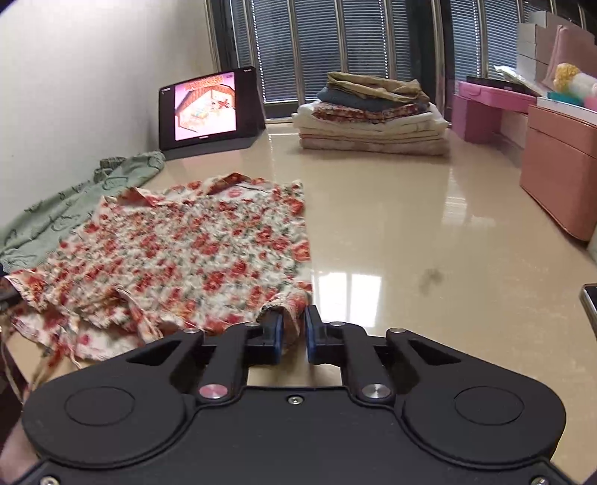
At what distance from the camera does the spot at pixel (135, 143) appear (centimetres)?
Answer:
64.5 centimetres.
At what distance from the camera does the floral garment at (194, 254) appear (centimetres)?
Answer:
23.7 centimetres.
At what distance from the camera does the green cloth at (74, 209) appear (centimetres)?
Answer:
39.0 centimetres.
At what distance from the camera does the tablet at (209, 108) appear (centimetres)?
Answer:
64.1 centimetres.
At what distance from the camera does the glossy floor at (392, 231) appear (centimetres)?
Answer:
25.0 centimetres.
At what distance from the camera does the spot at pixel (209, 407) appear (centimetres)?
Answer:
5.0 centimetres.
